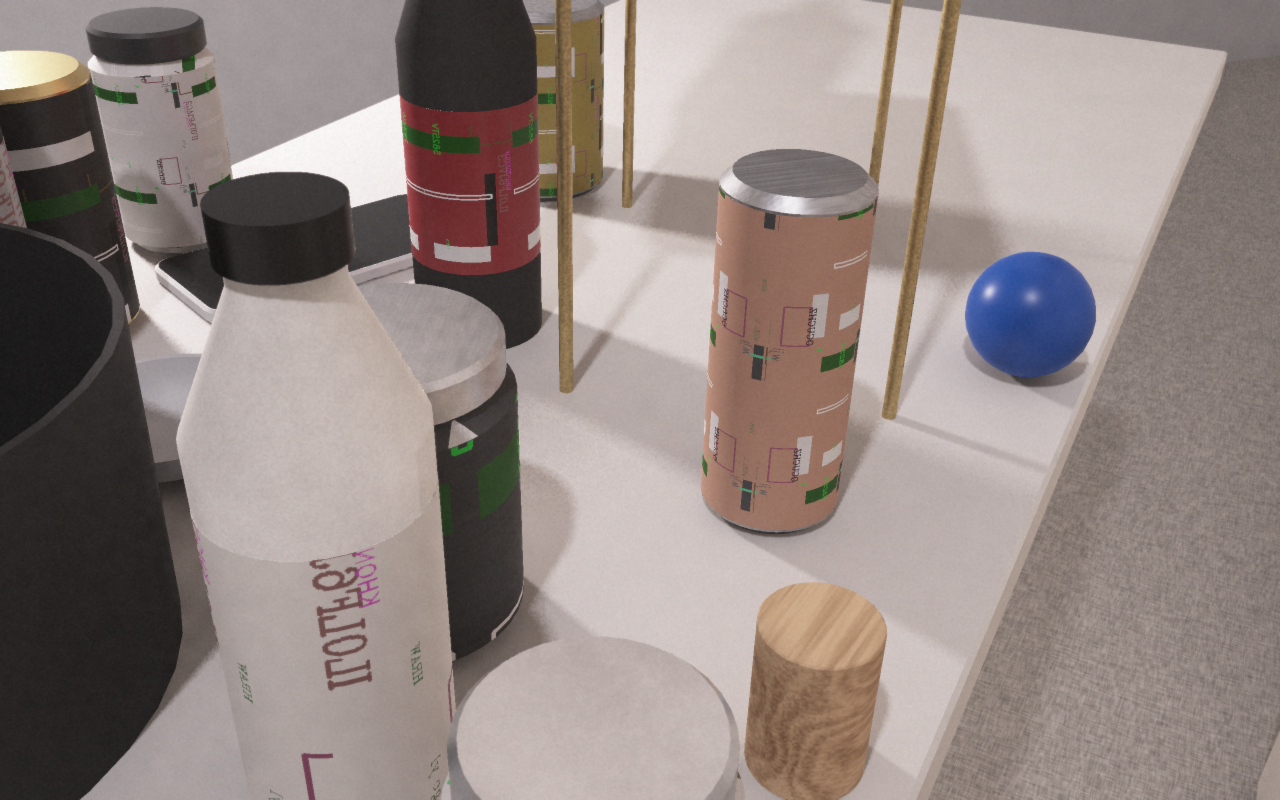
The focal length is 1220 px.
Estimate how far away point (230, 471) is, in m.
0.259
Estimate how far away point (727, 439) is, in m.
0.439
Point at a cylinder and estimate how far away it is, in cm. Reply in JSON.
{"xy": [813, 690], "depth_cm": 32.6}
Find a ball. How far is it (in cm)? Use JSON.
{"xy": [1030, 314], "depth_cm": 52.6}
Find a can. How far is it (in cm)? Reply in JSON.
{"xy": [784, 335], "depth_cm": 40.8}
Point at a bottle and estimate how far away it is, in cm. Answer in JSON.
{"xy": [316, 508], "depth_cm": 26.1}
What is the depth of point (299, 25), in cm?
268.4
